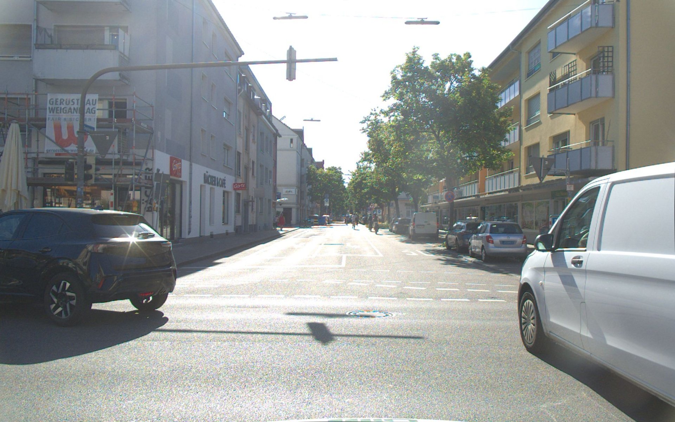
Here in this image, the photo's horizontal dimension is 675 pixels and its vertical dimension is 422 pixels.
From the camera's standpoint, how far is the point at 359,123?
63969 mm

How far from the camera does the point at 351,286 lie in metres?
12.8

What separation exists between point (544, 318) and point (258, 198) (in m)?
44.7

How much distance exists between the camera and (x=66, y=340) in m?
6.64

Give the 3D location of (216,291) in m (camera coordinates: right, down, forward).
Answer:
(-2.60, 1.63, 11.69)

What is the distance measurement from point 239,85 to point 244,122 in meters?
4.07

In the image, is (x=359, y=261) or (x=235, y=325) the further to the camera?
(x=359, y=261)

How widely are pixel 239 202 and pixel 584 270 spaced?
38.3 m

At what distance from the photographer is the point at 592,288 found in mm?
4852

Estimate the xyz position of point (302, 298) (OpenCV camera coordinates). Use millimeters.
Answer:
(-755, 1596, 10501)

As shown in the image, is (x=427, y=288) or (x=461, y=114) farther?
(x=461, y=114)

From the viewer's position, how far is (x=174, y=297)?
8.65m

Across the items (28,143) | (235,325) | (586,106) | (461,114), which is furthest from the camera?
(461,114)

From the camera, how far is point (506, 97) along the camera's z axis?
127 feet

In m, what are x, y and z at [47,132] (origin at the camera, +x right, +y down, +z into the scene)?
(-10.45, -2.52, 20.07)

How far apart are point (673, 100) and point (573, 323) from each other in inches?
834

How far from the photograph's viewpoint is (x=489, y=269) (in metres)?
18.3

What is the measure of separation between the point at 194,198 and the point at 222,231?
274 inches

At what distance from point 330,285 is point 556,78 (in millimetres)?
18143

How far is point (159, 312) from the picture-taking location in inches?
341

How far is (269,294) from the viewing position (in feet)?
36.1

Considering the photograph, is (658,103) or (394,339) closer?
(394,339)

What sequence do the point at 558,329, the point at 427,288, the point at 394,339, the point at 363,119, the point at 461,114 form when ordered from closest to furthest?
the point at 558,329 < the point at 394,339 < the point at 427,288 < the point at 461,114 < the point at 363,119
